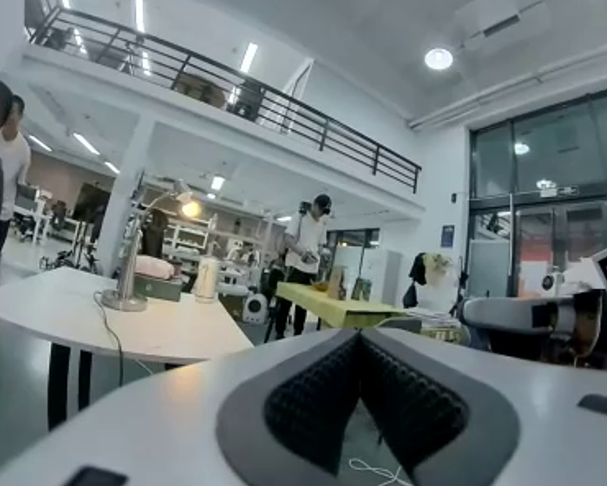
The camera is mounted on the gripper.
- Give the pixel coordinates of the yellow table.
= (x=356, y=312)
- Give a pixel on the desk lamp, and its distance along the optical axis in m.
= (x=132, y=270), 0.74 m
- Find the distance between the spot at (x=420, y=266) and the spot at (x=440, y=301). Use m. Just the number.
= 0.75
